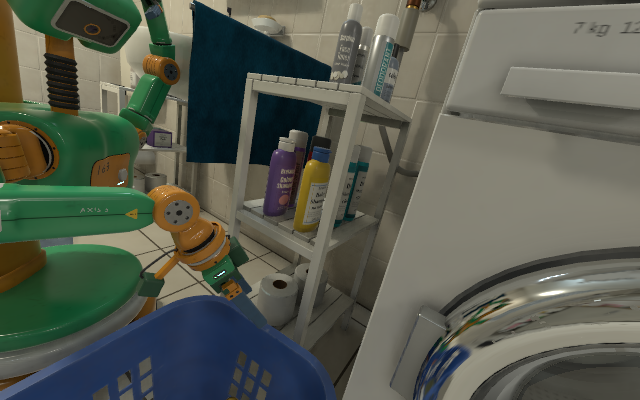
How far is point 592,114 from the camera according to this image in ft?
0.68

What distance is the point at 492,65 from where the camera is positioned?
239mm

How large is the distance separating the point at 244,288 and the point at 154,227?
109.2 centimetres

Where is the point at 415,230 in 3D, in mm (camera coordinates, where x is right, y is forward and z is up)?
(119, 302, -38)

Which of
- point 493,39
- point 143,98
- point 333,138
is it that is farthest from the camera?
point 333,138

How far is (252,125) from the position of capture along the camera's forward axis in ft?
1.87

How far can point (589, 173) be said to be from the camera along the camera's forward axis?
0.21 metres

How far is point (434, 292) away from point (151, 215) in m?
0.35

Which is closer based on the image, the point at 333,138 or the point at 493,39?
the point at 493,39

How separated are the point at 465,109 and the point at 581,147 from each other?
0.10m

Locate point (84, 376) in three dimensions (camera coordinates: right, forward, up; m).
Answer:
(-0.370, 0.381, -0.277)

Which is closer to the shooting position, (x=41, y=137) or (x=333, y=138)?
(x=41, y=137)

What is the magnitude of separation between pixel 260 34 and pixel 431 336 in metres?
0.86

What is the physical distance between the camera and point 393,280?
12.84 inches

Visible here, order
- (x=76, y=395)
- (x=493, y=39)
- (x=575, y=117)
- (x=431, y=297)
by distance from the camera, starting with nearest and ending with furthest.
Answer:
(x=575, y=117), (x=493, y=39), (x=431, y=297), (x=76, y=395)

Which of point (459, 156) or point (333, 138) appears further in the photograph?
point (333, 138)

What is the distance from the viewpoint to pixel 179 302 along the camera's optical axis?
51.4cm

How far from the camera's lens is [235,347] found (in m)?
0.53

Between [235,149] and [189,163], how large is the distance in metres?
1.03

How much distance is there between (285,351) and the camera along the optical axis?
472 mm

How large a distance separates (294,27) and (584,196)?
3.880ft

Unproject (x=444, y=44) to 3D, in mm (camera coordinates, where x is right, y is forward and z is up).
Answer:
(394, 767, 492)

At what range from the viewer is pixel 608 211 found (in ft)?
0.69
